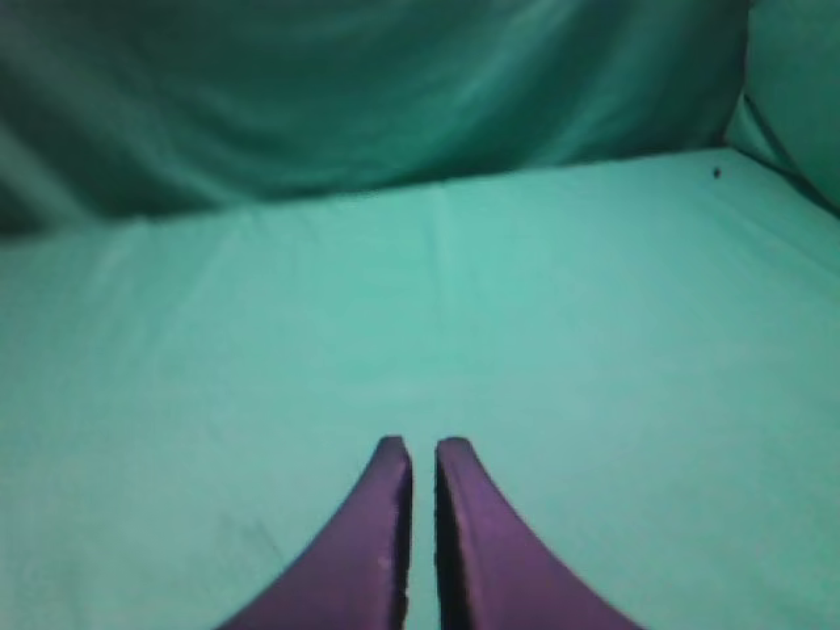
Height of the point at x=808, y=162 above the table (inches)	0.7
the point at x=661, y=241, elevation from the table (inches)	0.0
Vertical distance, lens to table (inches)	10.6
